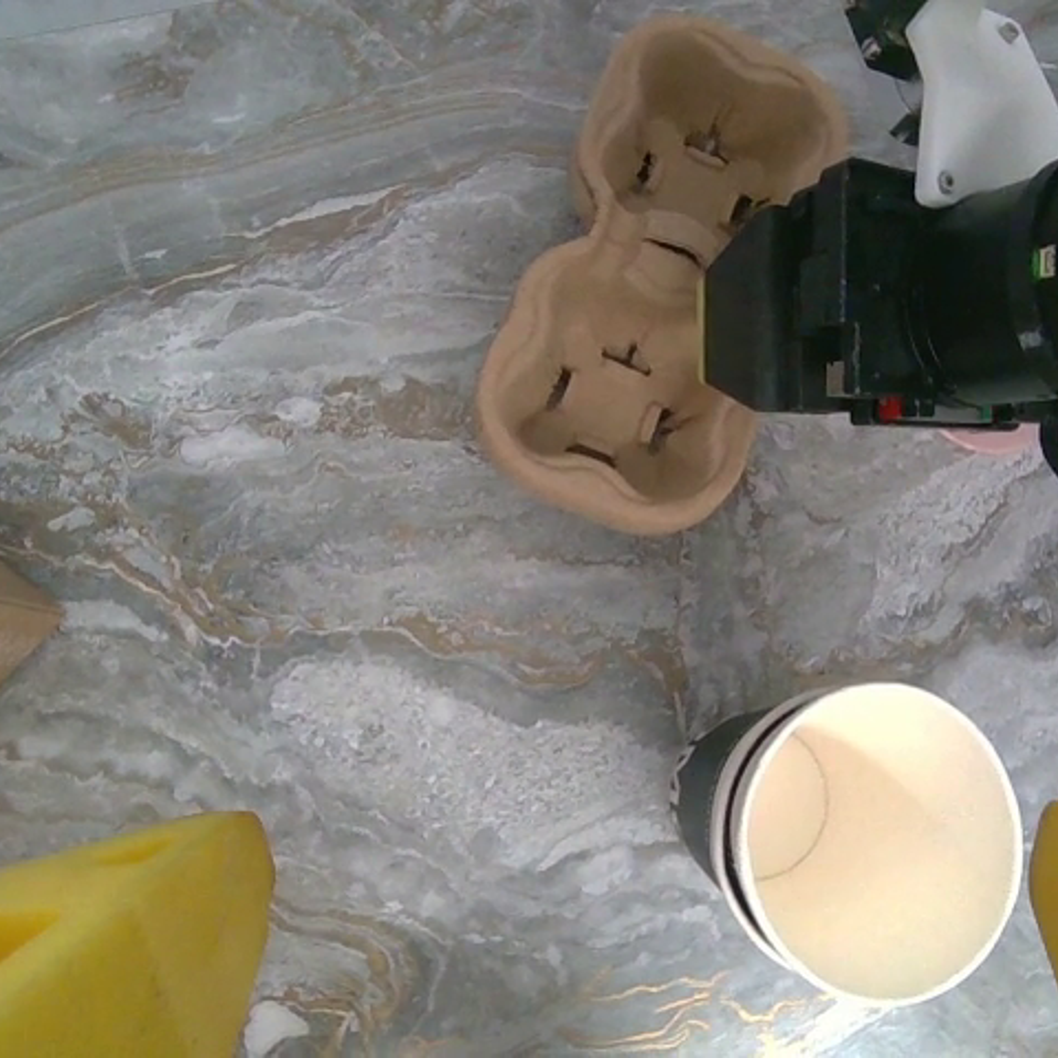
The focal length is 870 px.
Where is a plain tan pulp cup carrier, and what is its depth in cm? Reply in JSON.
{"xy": [613, 408], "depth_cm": 36.8}
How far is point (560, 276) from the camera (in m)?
0.33
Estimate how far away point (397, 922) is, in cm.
32.9
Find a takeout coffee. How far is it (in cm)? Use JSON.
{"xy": [867, 871], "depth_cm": 30.7}
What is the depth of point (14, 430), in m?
0.33
